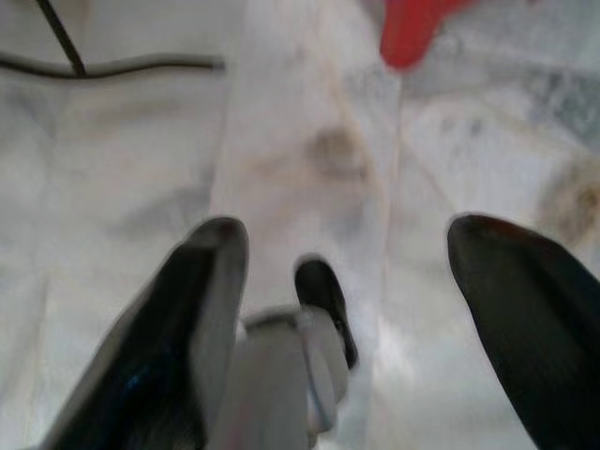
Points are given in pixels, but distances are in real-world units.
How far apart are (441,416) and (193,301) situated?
66.8 cm

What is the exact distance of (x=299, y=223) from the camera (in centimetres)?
66.2

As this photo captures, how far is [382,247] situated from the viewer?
0.647m

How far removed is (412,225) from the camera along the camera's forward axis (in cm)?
64.9

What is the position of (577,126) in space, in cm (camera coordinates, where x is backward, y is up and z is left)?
(-66.1, 16.9, -48.2)

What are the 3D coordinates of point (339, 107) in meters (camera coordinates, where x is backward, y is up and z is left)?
(-0.691, 0.209, -0.071)

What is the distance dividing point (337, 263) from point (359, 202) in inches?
4.41

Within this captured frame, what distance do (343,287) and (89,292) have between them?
1.479ft

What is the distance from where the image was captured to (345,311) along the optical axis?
2.056ft

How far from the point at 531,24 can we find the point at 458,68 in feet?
0.523

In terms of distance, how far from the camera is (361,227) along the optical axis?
65.4 cm

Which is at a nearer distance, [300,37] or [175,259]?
[175,259]

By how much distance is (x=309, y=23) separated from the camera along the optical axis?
0.723 meters

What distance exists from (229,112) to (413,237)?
405 mm

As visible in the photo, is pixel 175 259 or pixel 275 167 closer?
pixel 175 259

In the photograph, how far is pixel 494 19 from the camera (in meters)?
0.700

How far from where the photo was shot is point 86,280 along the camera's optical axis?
2.228 feet

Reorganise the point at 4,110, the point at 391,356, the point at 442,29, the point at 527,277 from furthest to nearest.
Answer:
the point at 4,110 > the point at 442,29 > the point at 391,356 > the point at 527,277

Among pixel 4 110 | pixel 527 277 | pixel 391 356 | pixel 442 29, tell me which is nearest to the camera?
pixel 527 277

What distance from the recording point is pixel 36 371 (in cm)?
66.2

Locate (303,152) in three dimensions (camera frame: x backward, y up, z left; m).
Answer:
(-0.682, 0.126, -0.005)

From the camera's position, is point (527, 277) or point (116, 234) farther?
point (116, 234)

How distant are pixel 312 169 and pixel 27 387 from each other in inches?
24.61
